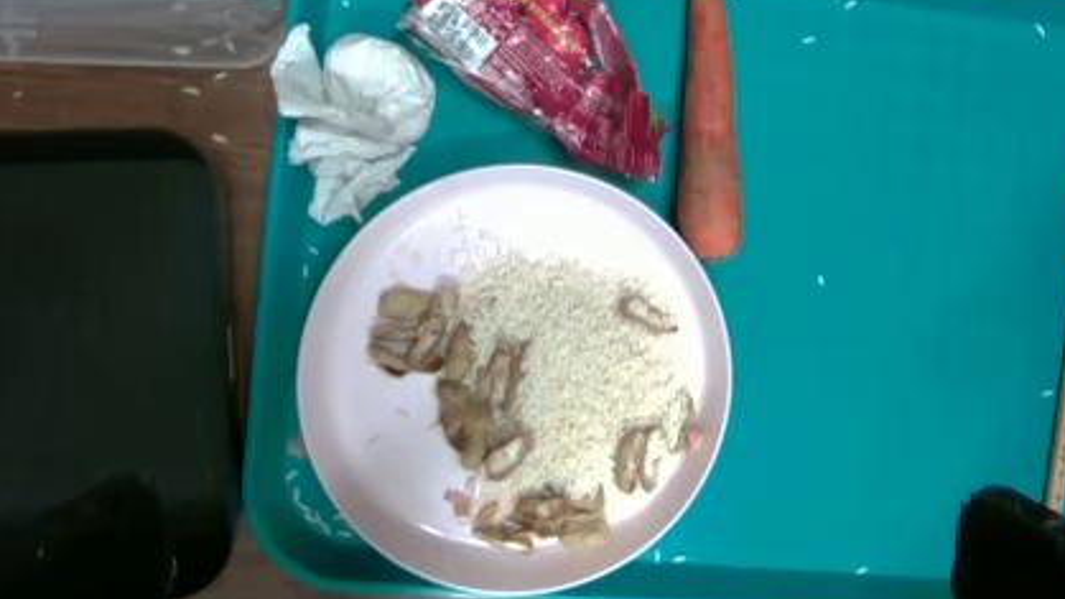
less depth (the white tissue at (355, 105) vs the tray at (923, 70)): white tissue
